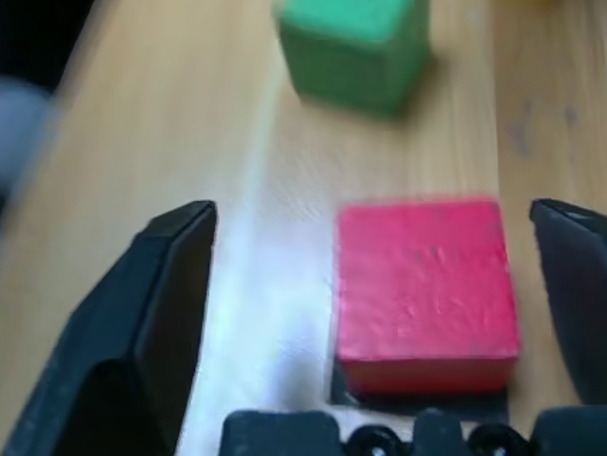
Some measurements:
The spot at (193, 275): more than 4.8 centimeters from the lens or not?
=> yep
